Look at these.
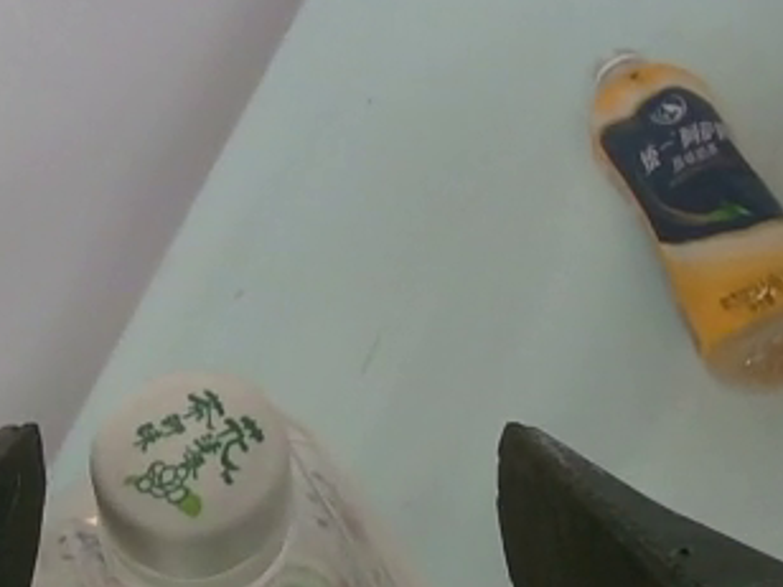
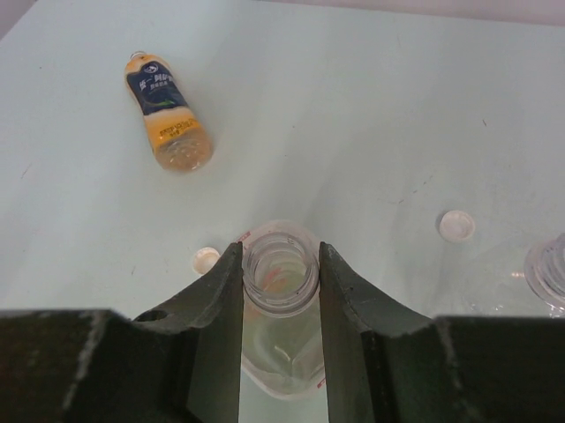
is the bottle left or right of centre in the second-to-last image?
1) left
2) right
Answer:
2)
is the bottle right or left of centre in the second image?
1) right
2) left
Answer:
2)
